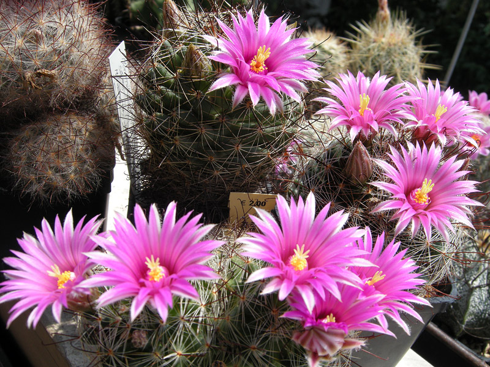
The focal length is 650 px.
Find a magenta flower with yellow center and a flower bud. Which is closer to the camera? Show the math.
Magenta flower with yellow center: at (152, 260), depth ≈ 20.5 cm
Flower bud: at (359, 164), depth ≈ 24.9 cm
Comparison: 20.5 < 24.9
Closer: magenta flower with yellow center
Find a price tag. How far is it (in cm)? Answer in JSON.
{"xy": [248, 205], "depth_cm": 27.3}
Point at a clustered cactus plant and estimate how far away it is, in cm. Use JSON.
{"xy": [367, 169], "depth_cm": 25.1}
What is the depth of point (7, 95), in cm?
27.1
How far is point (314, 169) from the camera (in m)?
0.27
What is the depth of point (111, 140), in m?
0.29
